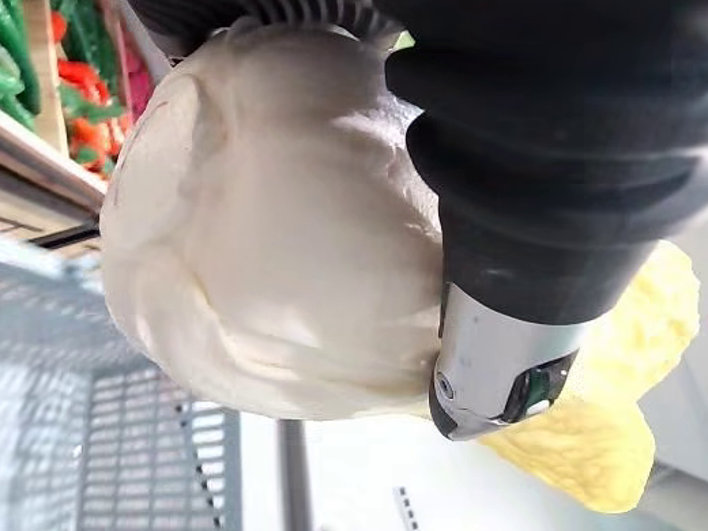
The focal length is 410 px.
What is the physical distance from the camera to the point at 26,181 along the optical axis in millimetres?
511

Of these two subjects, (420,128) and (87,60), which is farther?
(87,60)

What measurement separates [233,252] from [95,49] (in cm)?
76.2

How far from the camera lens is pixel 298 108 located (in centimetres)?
9.2

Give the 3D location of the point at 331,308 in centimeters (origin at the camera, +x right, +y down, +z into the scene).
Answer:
(-0.5, 1.0, 9.5)

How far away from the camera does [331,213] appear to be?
0.303ft

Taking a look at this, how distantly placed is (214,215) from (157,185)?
1.6cm

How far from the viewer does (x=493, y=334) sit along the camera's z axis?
0.088m

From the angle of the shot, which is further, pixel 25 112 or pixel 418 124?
pixel 25 112

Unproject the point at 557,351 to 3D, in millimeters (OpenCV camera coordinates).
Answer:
(41, 18, 86)

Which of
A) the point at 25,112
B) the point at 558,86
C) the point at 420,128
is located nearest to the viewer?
the point at 558,86

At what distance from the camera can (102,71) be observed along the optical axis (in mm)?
664

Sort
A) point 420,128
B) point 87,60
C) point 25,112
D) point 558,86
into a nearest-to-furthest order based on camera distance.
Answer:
point 558,86 → point 420,128 → point 25,112 → point 87,60

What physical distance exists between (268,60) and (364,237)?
4.5cm

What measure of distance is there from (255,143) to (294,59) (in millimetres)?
21

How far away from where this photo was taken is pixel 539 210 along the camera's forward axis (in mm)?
66

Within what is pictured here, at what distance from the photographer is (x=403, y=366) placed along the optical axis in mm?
109

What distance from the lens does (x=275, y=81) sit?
0.301 ft

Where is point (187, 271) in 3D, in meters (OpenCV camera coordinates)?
(-0.041, 0.001, 0.100)

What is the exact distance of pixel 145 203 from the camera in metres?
0.100

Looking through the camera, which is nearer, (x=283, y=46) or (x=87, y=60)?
(x=283, y=46)

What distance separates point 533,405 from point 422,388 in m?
0.028

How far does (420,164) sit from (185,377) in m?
0.080
